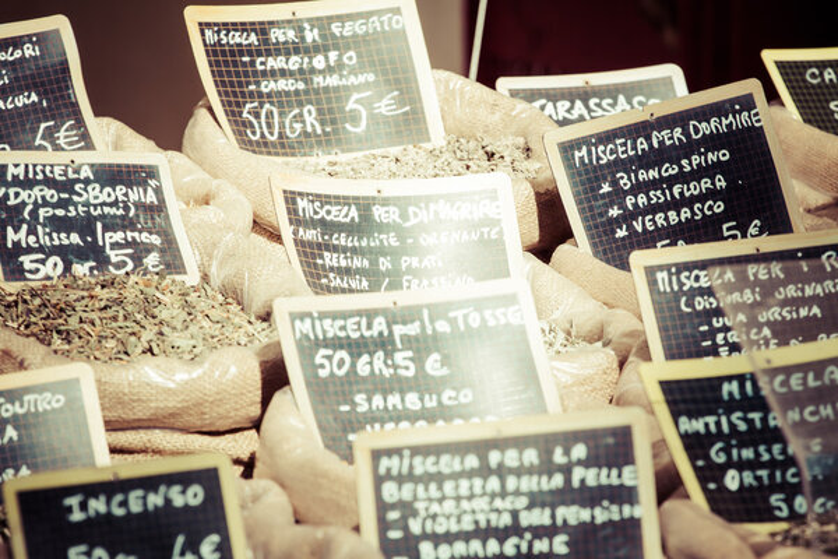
Okay, and how long is the pile of dried herbs at pixel (433, 160) in meters? Tell me briefly. About 0.23 metres, I think.
What depth does the camera see the burlap sack at pixel (457, 120) at in meters? Tell me briefly. Looks like 1.33 metres.
What's your best estimate of how long the tilted chalkboard sign at pixel (414, 358) is in meters? Answer in a sentence. I'd put the tilted chalkboard sign at pixel (414, 358) at 0.19 metres.
